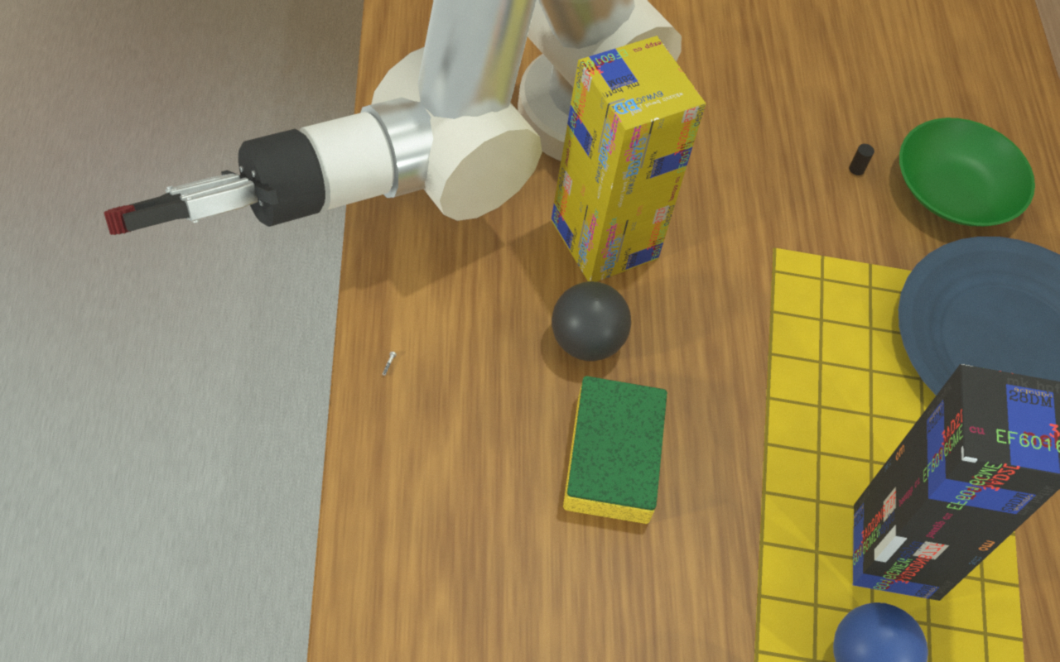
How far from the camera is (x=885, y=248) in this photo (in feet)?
3.79

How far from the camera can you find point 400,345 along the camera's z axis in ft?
3.46

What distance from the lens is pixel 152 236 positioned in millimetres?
2018

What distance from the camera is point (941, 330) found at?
3.623 feet

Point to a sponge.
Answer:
(616, 450)

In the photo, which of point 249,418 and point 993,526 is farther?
point 249,418

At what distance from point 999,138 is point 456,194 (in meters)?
0.55

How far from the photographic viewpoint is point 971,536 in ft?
2.86

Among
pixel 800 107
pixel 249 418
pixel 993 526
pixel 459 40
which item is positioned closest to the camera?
pixel 993 526

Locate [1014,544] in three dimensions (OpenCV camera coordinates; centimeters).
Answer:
(39.0, 17.2, 100.5)

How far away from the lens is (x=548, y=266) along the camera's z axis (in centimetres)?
111.1

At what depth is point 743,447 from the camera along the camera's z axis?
1032 mm

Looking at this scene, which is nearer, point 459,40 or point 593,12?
point 459,40

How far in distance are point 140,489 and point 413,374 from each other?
2.947 ft

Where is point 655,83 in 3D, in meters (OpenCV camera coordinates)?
(0.096, -0.189, 0.955)

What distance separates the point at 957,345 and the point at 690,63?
0.39 meters

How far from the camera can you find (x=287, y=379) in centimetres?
190.2

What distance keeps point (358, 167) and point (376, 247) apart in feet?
0.49

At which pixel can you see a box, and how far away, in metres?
(624, 156), 0.959 metres
